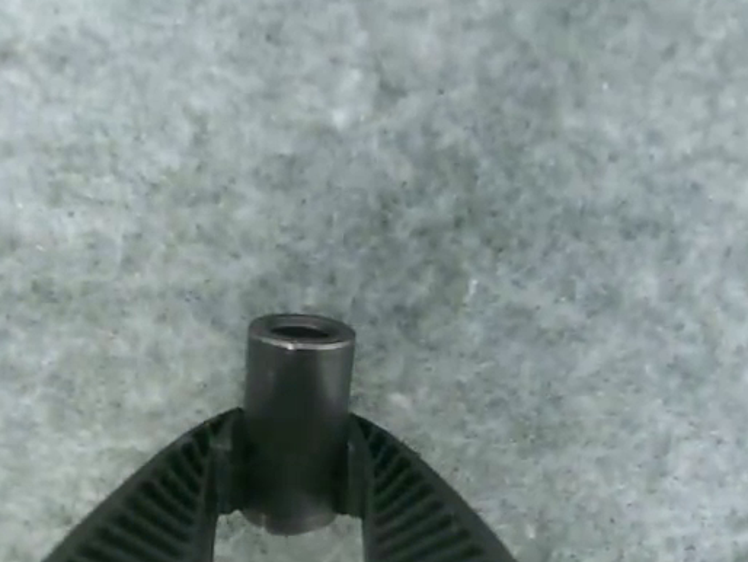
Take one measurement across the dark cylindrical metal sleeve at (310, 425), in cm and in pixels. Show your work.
True size ≈ 1.8 cm
Opposite edges: (244, 420), (347, 429)
Size in the image = √((347 - 244)² + (429 - 420)²) = 103 px
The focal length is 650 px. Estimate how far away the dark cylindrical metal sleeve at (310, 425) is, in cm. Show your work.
Depth = focal length · true size / size in the image = 650 · 1.8 / 103 = 11.4 cm
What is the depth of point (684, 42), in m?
0.128
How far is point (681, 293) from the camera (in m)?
0.135
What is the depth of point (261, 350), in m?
0.111
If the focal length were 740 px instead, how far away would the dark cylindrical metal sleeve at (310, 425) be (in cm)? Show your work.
Depth = focal length · true size / size in the image = 740 · 1.8 / 103 = 12.9 cm
